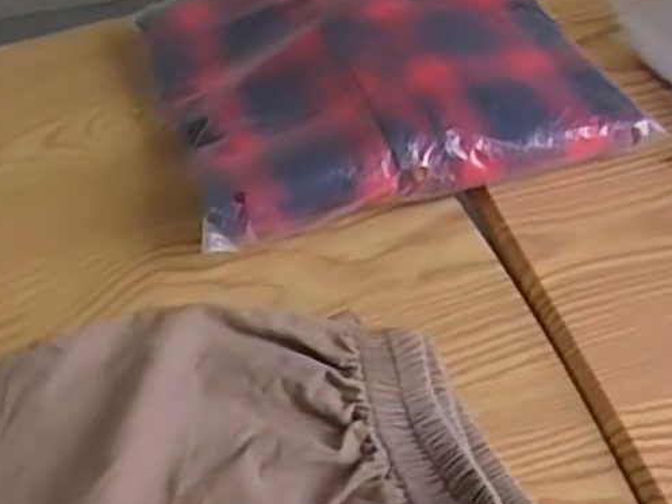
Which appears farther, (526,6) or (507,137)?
(526,6)

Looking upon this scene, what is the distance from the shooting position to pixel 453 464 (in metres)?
0.343

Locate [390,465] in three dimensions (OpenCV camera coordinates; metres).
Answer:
(0.023, 0.089, 0.349)

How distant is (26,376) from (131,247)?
0.144m

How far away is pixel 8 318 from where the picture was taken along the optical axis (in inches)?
18.76

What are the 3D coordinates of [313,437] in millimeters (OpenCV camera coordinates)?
(-10, 80, 359)

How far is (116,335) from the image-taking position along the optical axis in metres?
0.378

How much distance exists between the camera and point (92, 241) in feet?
1.674

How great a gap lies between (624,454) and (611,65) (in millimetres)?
301

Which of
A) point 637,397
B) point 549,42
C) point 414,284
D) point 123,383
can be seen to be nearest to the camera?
point 123,383

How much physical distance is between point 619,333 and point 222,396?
8.31 inches

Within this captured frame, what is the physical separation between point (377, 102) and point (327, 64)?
4.8 centimetres

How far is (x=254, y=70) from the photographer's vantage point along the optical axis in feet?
1.767

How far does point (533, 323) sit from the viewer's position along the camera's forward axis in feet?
1.479

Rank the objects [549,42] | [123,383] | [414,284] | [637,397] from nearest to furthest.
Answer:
[123,383] → [637,397] → [414,284] → [549,42]

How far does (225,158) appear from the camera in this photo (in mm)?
491

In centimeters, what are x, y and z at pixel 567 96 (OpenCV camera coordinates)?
(14.0, -9.4, 51.1)

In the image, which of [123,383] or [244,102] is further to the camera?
[244,102]

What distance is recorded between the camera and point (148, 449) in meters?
0.348

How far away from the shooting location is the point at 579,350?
1.417 ft

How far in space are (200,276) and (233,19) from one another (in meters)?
0.210

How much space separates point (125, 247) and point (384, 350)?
19.7 cm

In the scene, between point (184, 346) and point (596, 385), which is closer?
point (184, 346)
